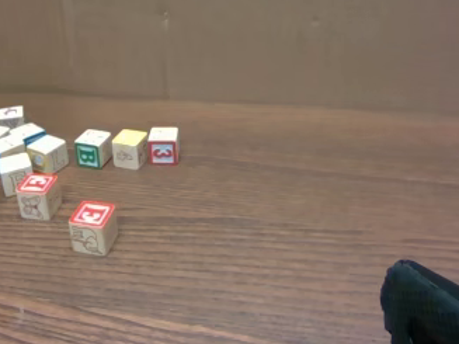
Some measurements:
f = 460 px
Q: Left or right: where is the green-faced cube seen at (93, 142) relative to the jaws?
A: Left.
Q: Along the gripper's forward direction, how far do the fingertips have left to the green-faced cube seen at (93, 142), in centimeters?
A: Roughly 35.7 cm.
Q: Guess how far the red-faced cube seen at (164, 135) is from the lens. [centimeters]
A: Roughly 49.0 cm.
